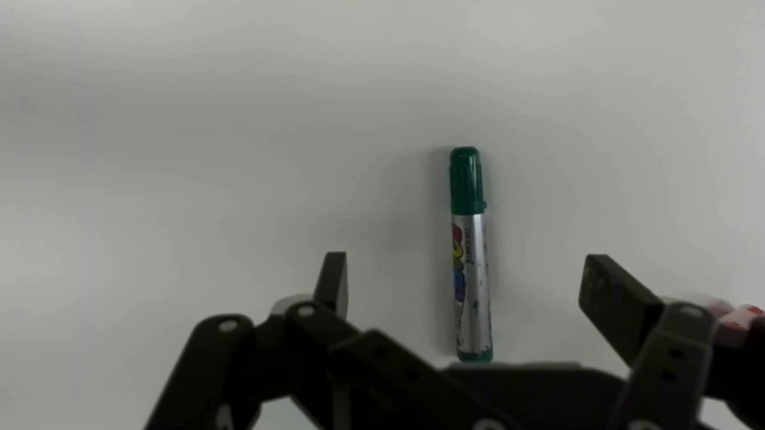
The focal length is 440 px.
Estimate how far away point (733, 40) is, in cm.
21.5
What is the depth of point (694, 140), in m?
0.225
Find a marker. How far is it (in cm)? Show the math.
Position in the image: (468, 205)
Endpoints: (453, 255), (486, 253)
Apparent size = sqrt((486 - 453)**2 + (255 - 253)**2) = 33 px
Actual size ~ 1.7 cm
Depth = focal length * actual size / apparent size = 440 * 1.7 / 33 = 22.7 cm
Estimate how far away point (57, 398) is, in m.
0.270
